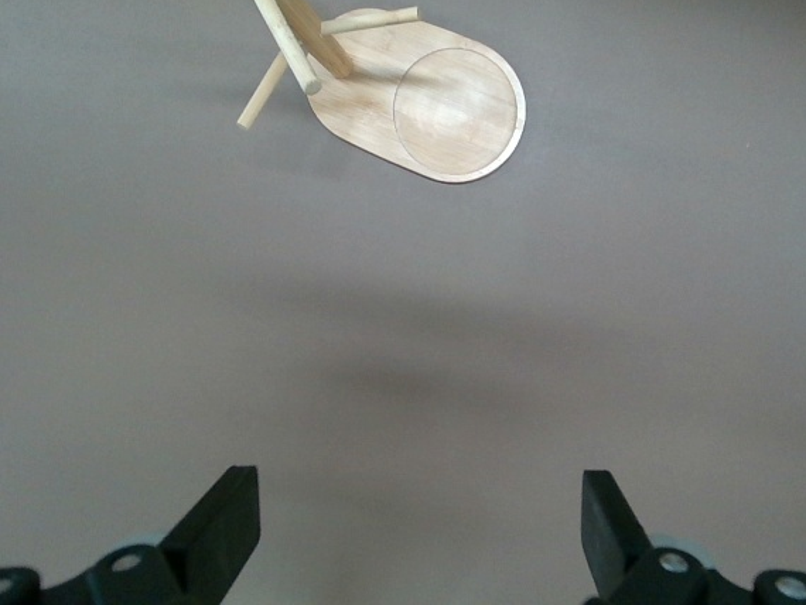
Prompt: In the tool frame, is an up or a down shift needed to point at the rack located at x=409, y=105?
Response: Up

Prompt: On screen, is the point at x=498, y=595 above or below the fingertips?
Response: Below

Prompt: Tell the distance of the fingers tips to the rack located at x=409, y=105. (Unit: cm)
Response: Around 43.1 centimetres

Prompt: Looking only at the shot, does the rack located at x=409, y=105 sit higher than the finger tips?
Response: Yes

